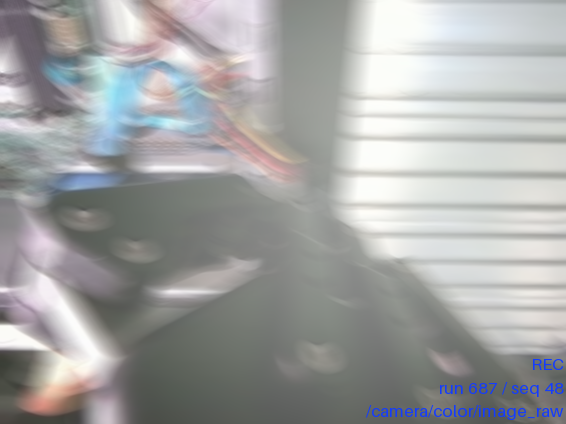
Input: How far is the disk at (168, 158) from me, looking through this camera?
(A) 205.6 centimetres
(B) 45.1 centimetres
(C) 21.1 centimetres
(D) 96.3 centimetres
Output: C
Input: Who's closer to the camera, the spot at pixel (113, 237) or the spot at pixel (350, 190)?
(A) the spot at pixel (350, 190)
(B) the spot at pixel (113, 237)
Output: B
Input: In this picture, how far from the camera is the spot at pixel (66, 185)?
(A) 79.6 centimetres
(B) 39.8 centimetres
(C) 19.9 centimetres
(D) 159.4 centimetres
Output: C
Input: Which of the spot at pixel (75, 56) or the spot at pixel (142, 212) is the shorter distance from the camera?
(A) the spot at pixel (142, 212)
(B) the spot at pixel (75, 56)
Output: A
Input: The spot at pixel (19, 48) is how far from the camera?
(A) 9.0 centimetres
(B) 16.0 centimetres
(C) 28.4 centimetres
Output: C
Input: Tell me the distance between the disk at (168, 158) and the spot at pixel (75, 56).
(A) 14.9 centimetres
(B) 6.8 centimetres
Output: A
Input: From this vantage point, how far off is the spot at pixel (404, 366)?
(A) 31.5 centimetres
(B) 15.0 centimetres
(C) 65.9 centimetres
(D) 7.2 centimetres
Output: D
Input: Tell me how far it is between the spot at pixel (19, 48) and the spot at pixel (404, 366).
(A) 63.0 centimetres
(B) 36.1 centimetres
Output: B
